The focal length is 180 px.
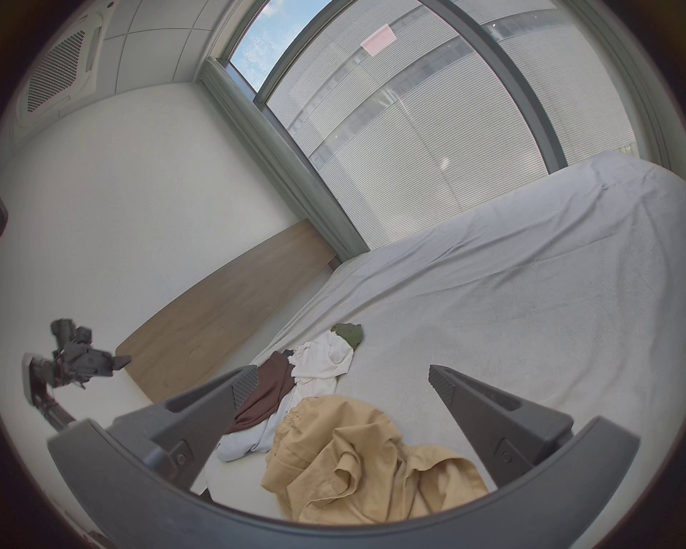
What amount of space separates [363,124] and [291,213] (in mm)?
870

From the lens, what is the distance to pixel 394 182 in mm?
1126

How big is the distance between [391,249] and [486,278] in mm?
708

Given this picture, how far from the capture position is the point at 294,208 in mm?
1444

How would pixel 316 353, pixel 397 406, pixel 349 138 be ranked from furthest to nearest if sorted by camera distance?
1. pixel 349 138
2. pixel 316 353
3. pixel 397 406

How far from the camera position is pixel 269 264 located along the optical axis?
1114 millimetres

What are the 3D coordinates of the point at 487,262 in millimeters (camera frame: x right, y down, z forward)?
(393, -35, 421)

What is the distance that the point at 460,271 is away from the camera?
0.473m

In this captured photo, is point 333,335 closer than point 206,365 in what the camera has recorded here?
Yes

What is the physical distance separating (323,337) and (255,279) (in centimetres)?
64.0

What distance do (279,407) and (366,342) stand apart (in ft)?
0.945

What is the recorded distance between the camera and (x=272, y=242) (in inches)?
46.25

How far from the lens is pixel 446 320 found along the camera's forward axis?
14.49 inches

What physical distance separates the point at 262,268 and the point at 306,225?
0.533m

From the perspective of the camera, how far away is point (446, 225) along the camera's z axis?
84.3cm

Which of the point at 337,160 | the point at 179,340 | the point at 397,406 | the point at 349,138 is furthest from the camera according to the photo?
the point at 337,160

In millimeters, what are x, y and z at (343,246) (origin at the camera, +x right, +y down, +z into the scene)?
(12, -226, 1426)

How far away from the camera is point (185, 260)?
818 millimetres

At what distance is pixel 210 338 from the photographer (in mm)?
764

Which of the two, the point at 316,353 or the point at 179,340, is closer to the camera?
the point at 316,353

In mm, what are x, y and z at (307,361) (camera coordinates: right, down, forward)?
(-99, 243, 493)

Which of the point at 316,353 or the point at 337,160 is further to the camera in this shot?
the point at 337,160

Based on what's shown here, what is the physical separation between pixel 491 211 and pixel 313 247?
1142mm
